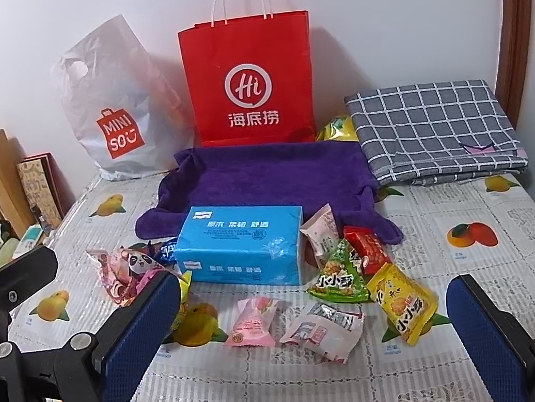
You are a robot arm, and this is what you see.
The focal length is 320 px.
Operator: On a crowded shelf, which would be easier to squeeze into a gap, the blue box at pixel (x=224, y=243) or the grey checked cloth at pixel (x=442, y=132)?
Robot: the blue box
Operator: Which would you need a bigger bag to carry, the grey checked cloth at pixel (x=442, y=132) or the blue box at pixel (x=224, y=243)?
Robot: the grey checked cloth
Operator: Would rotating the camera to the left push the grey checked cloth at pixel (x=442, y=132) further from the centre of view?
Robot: yes
